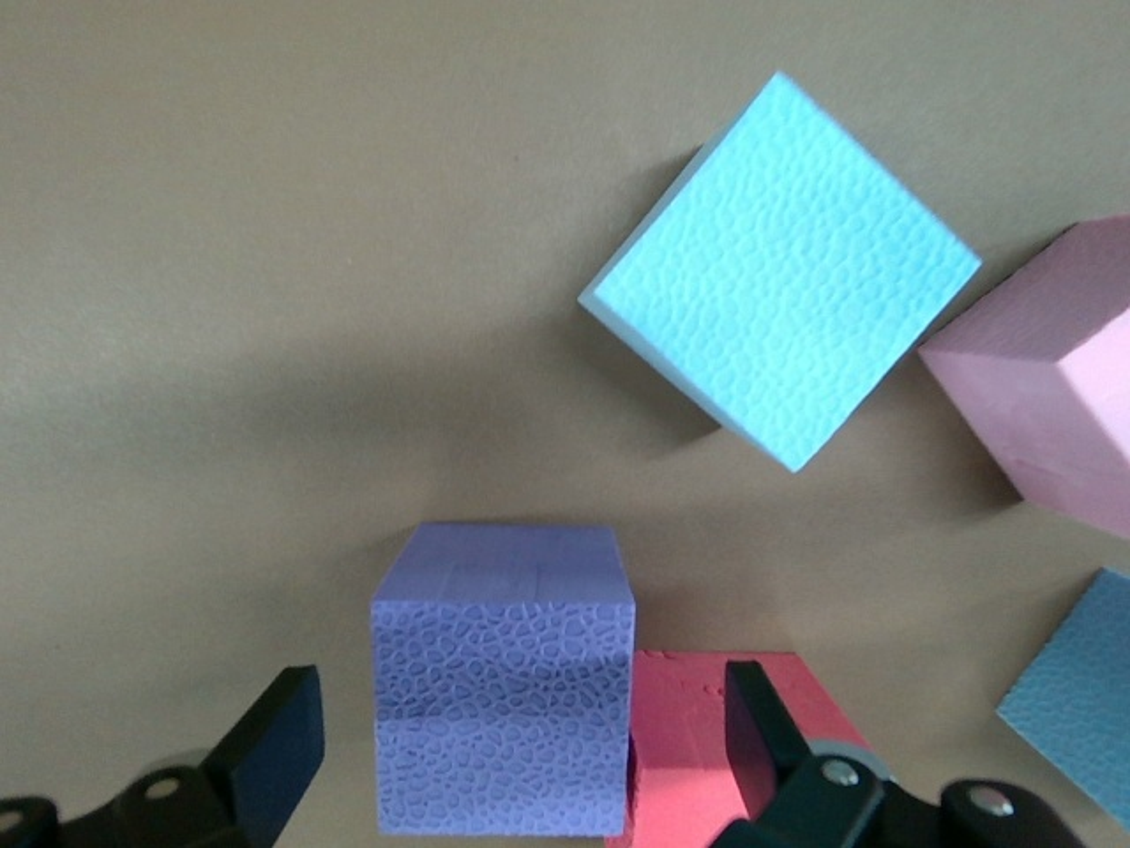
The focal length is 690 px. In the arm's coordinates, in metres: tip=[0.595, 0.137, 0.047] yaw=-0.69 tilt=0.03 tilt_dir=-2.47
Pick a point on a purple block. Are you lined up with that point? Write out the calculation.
Purple block: at (504, 622)
Where the gripper would land: (524, 675)
Error right in the picture ~ -0.004 m
Error up in the picture ~ 0.017 m
Picture right, in the arm's axes = (cos(yaw), sin(yaw)) = (cos(-0.69), sin(-0.69)) = (0.771, -0.637)
Picture up, in the arm's axes = (-sin(yaw), cos(yaw)) = (0.637, 0.771)
Move = error right * picture right + error up * picture up = -0.004 * (0.771, -0.637) + 0.017 * (0.637, 0.771) = (0.008, 0.016) m
Goal = tip + move = (0.595, 0.137) + (0.008, 0.016) = (0.603, 0.153) m
Length of the move = sqrt(0.008**2 + 0.016**2) = 0.018 m
Lined up (within 0.02 m)? 0.018 < 0.02, so yes
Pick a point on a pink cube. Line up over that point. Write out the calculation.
Pink cube: at (1033, 363)
Where the gripper would land: (524, 675)
Error right in the picture ~ 0.117 m
Error up in the picture ~ 0.073 m
Picture right, in the arm's axes = (cos(yaw), sin(yaw)) = (cos(-0.69), sin(-0.69)) = (0.771, -0.637)
Picture up, in the arm's axes = (-sin(yaw), cos(yaw)) = (0.637, 0.771)
Move = error right * picture right + error up * picture up = 0.117 * (0.771, -0.637) + 0.073 * (0.637, 0.771) = (0.137, -0.018) m
Goal = tip + move = (0.595, 0.137) + (0.137, -0.018) = (0.732, 0.119) m
Length of the move = sqrt(0.137**2 + (-0.018)**2) = 0.138 m
Lined up already (within 0.02 m)? 0.138 >= 0.02, so no
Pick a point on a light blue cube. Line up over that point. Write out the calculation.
Light blue cube: at (774, 283)
Where the gripper would land: (524, 675)
Error right in the picture ~ 0.054 m
Error up in the picture ~ 0.091 m
Picture right, in the arm's axes = (cos(yaw), sin(yaw)) = (cos(-0.69), sin(-0.69)) = (0.771, -0.637)
Picture up, in the arm's axes = (-sin(yaw), cos(yaw)) = (0.637, 0.771)
Move = error right * picture right + error up * picture up = 0.054 * (0.771, -0.637) + 0.091 * (0.637, 0.771) = (0.100, 0.036) m
Goal = tip + move = (0.595, 0.137) + (0.100, 0.036) = (0.695, 0.173) m
Length of the move = sqrt(0.100**2 + 0.036**2) = 0.106 m
Lined up already (within 0.02 m)? 0.106 >= 0.02, so no
